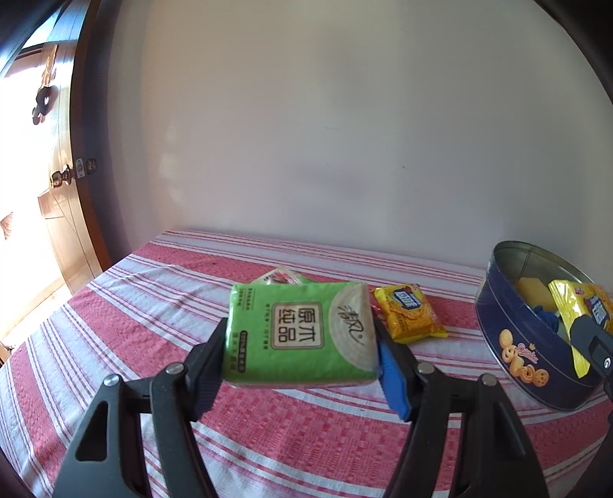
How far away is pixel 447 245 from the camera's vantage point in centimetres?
32.2

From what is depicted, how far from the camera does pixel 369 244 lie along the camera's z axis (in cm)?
36.9

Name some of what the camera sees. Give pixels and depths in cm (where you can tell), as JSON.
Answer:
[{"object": "tin", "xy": [528, 344]}, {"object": "green tissue pack", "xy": [302, 333], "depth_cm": 9.2}]

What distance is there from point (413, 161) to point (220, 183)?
334 millimetres

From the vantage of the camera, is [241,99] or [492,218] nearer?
[492,218]

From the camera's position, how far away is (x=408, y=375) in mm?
68

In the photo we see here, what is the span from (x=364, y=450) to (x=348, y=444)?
13mm

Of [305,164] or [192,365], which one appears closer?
[192,365]

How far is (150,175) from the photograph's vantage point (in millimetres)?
456

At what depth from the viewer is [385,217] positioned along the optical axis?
13.35 inches

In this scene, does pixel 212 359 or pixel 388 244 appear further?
pixel 388 244

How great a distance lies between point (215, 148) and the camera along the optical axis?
37.4 cm

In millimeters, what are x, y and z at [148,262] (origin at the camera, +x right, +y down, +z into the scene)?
(-264, 0, 346)

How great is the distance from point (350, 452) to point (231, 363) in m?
0.109

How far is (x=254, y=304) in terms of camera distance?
0.332ft

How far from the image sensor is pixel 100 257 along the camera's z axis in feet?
1.660

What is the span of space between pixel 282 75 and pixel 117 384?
0.402m

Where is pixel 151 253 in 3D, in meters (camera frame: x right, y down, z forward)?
(-0.280, -0.017, 0.377)
